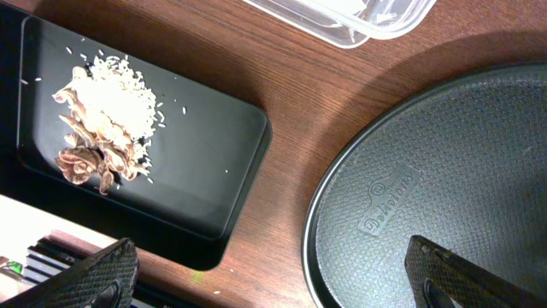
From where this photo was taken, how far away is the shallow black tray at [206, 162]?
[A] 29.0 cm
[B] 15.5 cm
A
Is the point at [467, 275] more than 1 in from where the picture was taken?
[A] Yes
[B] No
A
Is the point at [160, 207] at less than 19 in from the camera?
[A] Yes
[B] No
A
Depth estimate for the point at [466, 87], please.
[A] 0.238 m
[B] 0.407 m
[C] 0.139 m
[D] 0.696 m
A
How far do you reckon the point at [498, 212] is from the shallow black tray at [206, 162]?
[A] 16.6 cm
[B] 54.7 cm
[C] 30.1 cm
C
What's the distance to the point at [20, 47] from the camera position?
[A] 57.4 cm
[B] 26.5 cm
B
